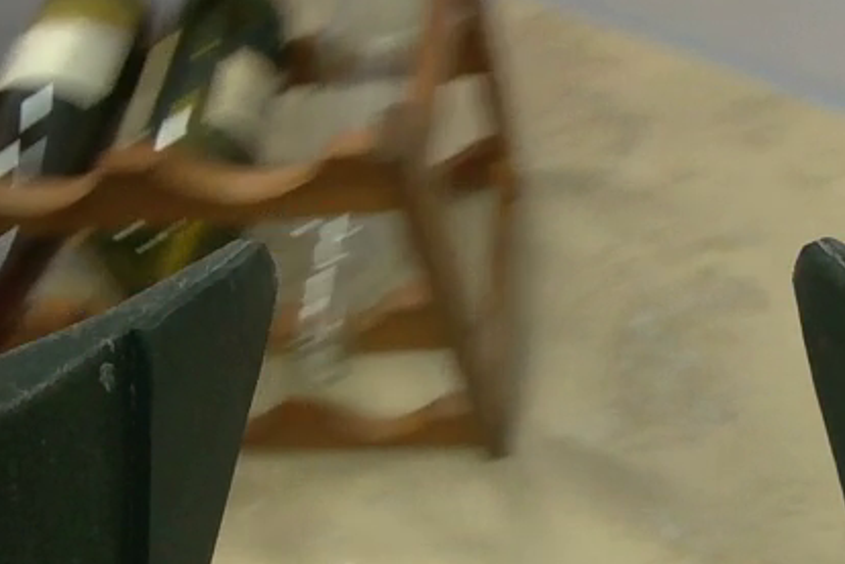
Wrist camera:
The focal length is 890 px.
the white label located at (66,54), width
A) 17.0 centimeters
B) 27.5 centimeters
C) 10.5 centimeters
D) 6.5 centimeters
D)

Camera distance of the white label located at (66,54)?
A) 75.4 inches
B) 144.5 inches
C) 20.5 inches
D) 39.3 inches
C)

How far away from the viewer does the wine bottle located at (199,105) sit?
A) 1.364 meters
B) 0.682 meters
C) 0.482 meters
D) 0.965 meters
C)

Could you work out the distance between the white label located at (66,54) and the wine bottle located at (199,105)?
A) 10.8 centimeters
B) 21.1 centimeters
A)

